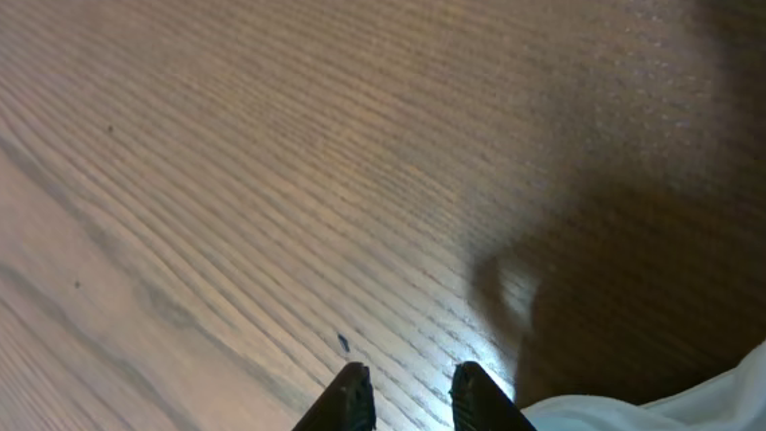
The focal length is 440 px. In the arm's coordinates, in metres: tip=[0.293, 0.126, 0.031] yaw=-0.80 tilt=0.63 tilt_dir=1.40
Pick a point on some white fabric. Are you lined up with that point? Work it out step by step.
White fabric: pixel (754, 422)
Spot straight below the gripper: (464, 345)
Gap right in the picture ≈ 0.072 m
Gap up in the picture ≈ -0.010 m
Picture right, in the arm's axes = (cos(yaw), sin(yaw)) = (cos(-0.80), sin(-0.80)) = (0.697, -0.717)
Picture up, in the arm's axes = (-sin(yaw), cos(yaw)) = (0.717, 0.697)
Move = gap right × picture right + gap up × picture up = 0.072 × (0.697, -0.717) + (-0.010) × (0.717, 0.697) = (0.043, -0.059) m
Target = tip + move = (0.293, 0.126) + (0.043, -0.059) = (0.336, 0.067) m
Length of the move = √(0.043² + (-0.059)²) = 0.073 m
Lined up (within 0.02 m)? 0.073 ≥ 0.02, so no
